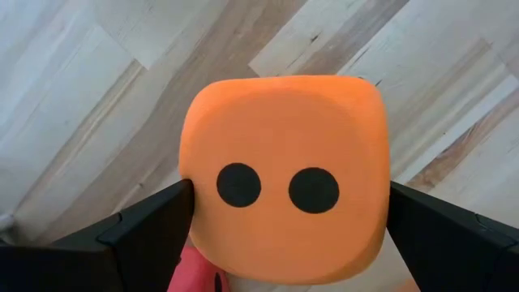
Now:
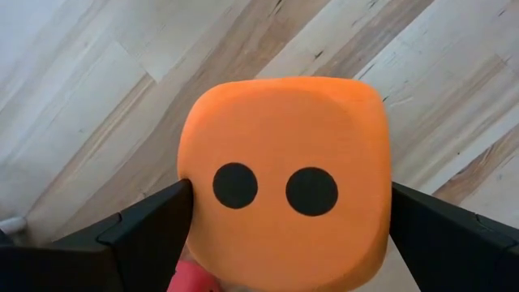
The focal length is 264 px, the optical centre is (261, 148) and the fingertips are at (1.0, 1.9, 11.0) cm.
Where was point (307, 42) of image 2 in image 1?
[303, 25]
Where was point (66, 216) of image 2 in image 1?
[57, 211]
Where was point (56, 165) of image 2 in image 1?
[42, 160]
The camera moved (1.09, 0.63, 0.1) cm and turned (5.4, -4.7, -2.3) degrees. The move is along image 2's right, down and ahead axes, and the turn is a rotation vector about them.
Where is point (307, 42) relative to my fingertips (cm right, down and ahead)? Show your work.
In image 1: (303, 25)
Lens distortion: small
Corrected for the turn = (303, 25) rotated by (-5.4, 4.7, 2.3) degrees = (328, 54)
Disparity in x = 328 - 307 = 21 px
Pixels from centre = 328 - 261 = 67 px
Depth = (focal length * move right - pixels from centre * move ahead) / disparity = (264 * 1.09 - 67 * 0.1) / 21 = (287.76 - 6.7) / 21 = 281.06 / 21 = 13.4 cm
Right of the camera = (x - centre x) * depth / focal length = (307 - 261) * 13.4 / 264 = 2.3 cm
Down from the camera = (y - centre y) * depth / focal length = (42 - 148) * 13.4 / 264 = -5.4 cm
From the fingertips = (right, down, depth) - fingertips = (2.3, -5.4, 13.4) - (1.0, 1.9, 11.0) = (1.3, -7.3, 2.4) cm
Between the fingers? no
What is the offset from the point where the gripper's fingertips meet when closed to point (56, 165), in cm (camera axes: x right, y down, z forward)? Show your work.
In image 1: (42, 160)
Lens distortion: small
Corrected for the turn = (42, 160) rotated by (-5.4, 4.7, 2.3) degrees = (74, 176)
Disparity in x = 74 - 56 = 18 px
Pixels from centre = 74 - 261 = -187 px
Depth = (focal length * move right - pixels from centre * move ahead) / disparity = (264 * 1.09 - (-187) * 0.1) / 18 = (287.76 - (-18.7)) / 18 = 306.46 / 18 = 17.0 cm
Right of the camera: about -13.4 cm
Down from the camera: about 1.2 cm
From the fingertips = (right, down, depth) - fingertips = (-13.4, 1.2, 17.0) - (1.0, 1.9, 11.0) = (-14.4, -0.7, 6.0) cm
Between the fingers? no
